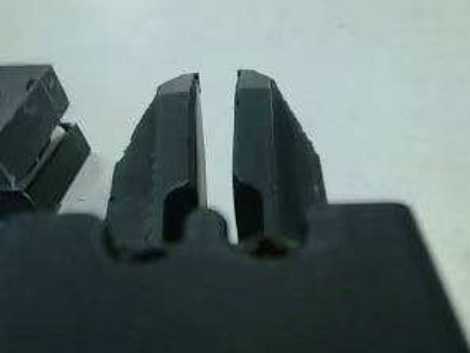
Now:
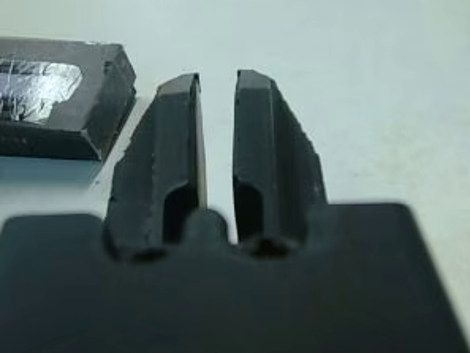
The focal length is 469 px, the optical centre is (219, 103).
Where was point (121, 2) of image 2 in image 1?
[91, 42]
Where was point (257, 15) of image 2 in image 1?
[225, 60]
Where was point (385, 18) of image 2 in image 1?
[349, 67]
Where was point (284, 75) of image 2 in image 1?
hidden
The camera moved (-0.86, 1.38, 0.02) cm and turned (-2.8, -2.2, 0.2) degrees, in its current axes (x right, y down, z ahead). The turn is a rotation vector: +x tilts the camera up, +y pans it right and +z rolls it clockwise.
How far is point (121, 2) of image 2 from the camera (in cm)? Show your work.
Match in image 1: (91, 42)
Lens distortion: small
With the camera's turn undone = (91, 42) rotated by (2.8, 2.2, -0.2) degrees = (109, 20)
Disparity in y = 20 − 2 = 18 px
Pixels from centre = 20 − 103 = -83 px
Depth = (focal length × move down − pixels from centre × move ahead) ÷ disparity = (469 × 1.38 − (-83) × 0.02) ÷ 18 = (647.22 − (-1.66)) ÷ 18 = 648.88 ÷ 18 = 36.0 cm
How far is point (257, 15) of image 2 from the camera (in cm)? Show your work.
Match in image 1: (225, 60)
Lens distortion: small
With the camera's turn undone = (225, 60) rotated by (2.8, 2.2, -0.2) degrees = (243, 37)
Disparity in y = 37 − 15 = 22 px
Pixels from centre = 37 − 103 = -66 px
Depth = (focal length × move down − pixels from centre × move ahead) ÷ disparity = (469 × 1.38 − (-66) × 0.02) ÷ 22 = (647.22 − (-1.32)) ÷ 22 = 648.54 ÷ 22 = 29.5 cm
